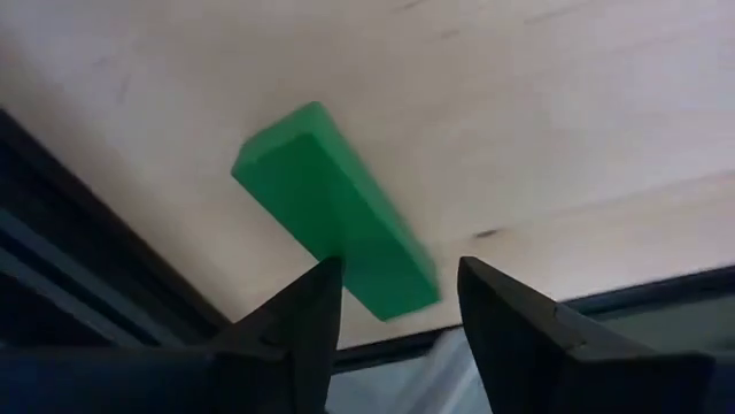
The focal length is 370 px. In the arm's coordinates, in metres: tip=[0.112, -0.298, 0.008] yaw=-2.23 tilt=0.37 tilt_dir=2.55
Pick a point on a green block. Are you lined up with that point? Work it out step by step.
Green block: pixel (334, 212)
Going straight down, the gripper lands at: (401, 251)
Error right in the picture: about -0.020 m
Error up in the picture: about 0.017 m
Picture right, in the arm's axes = (cos(yaw), sin(yaw)) = (cos(-2.23), sin(-2.23)) = (-0.612, -0.790)
Picture up, in the arm's axes = (-sin(yaw), cos(yaw)) = (0.790, -0.612)
Move = error right * picture right + error up * picture up = -0.020 * (-0.612, -0.790) + 0.017 * (0.790, -0.612) = (0.026, 0.005) m
New position = tip + move = (0.112, -0.298) + (0.026, 0.005) = (0.138, -0.293) m
Distance to move = sqrt(0.026^2 + 0.005^2) = 0.026 m
Lined up (within 0.02 m)? 0.026 >= 0.02, so no
